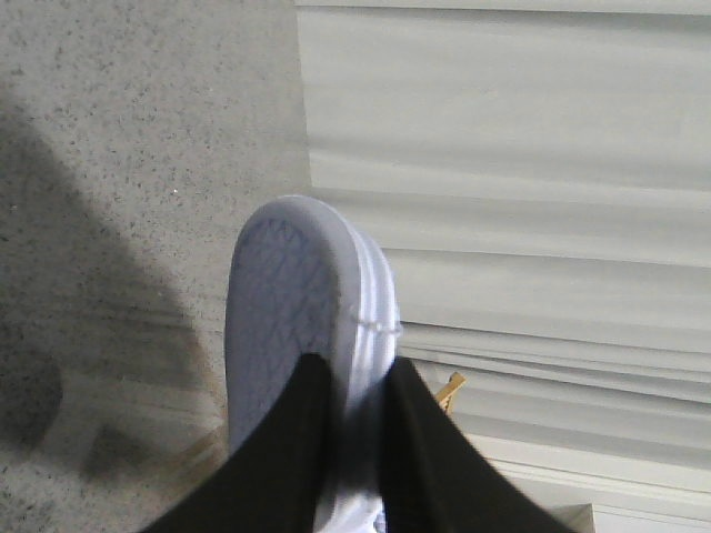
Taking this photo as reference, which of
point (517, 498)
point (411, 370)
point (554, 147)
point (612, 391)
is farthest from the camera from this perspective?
point (612, 391)

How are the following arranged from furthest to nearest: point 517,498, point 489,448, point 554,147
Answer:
point 489,448 → point 554,147 → point 517,498

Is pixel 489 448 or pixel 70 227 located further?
pixel 489 448

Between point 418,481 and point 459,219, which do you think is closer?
point 418,481

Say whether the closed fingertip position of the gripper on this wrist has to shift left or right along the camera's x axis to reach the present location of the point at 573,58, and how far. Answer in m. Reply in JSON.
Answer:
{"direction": "right", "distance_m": 0.220}

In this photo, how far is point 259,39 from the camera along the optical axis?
450 mm

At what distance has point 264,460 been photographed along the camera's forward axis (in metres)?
0.076

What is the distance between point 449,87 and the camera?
0.627 meters

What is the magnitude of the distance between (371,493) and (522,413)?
1.190m

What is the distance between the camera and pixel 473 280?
2.850 ft

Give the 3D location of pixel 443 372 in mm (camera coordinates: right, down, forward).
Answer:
(178, 260, 1112)

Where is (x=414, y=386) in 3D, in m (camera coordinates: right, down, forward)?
(0.011, 0.026, 0.099)

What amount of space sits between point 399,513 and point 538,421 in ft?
4.043

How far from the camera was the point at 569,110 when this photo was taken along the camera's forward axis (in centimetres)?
62.1

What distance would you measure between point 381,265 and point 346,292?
0.011 meters

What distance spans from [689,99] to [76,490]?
2.122ft

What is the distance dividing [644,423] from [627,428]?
0.124ft

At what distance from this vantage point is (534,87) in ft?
2.005

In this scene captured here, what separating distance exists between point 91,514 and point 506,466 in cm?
130.2

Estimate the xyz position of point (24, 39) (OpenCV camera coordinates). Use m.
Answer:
(-0.116, -0.072, 0.194)

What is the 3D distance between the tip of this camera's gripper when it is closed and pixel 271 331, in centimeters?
5.0

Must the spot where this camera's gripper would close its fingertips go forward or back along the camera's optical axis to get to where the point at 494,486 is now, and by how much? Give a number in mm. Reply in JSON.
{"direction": "back", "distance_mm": 44}

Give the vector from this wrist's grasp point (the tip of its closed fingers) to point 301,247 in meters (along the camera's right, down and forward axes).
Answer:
(-0.013, -0.032, 0.020)

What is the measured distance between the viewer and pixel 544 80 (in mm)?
599

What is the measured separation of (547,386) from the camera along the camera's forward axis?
43.06 inches

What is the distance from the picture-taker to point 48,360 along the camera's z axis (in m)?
0.229
